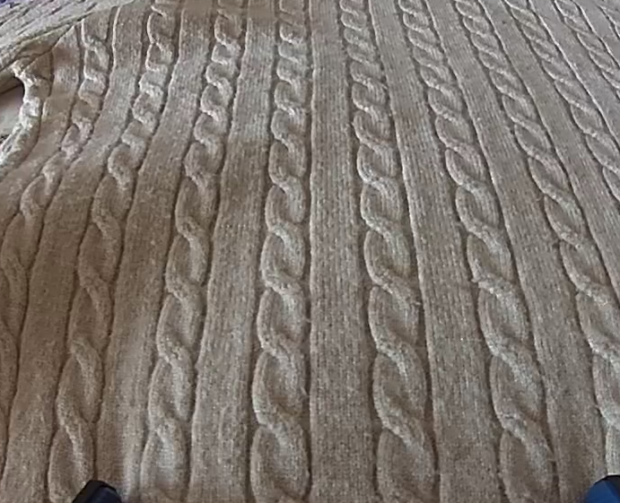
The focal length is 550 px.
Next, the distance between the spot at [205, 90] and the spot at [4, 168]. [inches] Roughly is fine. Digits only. 3
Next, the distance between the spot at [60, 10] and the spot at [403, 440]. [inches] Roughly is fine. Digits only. 12
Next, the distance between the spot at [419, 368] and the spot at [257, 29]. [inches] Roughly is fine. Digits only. 7
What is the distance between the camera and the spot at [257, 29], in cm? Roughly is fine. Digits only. 22
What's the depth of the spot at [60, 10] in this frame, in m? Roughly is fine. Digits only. 0.28
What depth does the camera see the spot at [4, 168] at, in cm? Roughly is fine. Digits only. 16
